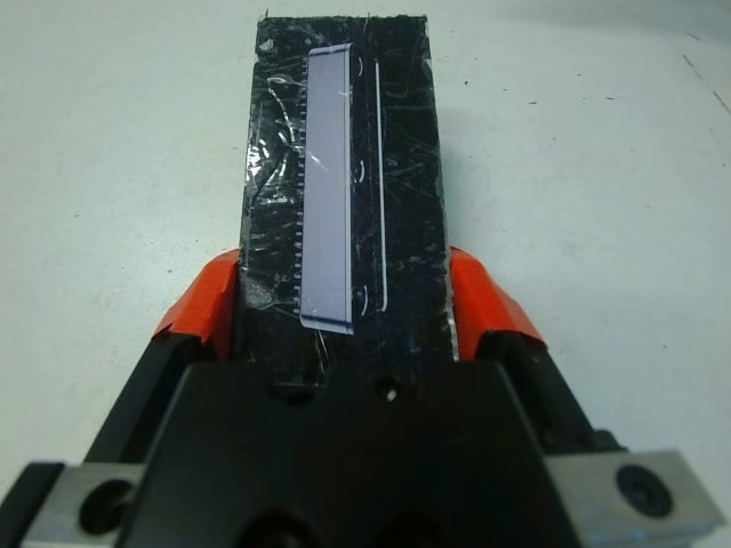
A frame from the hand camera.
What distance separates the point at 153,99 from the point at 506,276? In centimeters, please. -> Around 17.8 centimeters
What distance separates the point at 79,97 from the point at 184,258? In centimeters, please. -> Around 12.0 centimeters
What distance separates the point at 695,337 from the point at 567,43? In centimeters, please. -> Around 15.8 centimeters
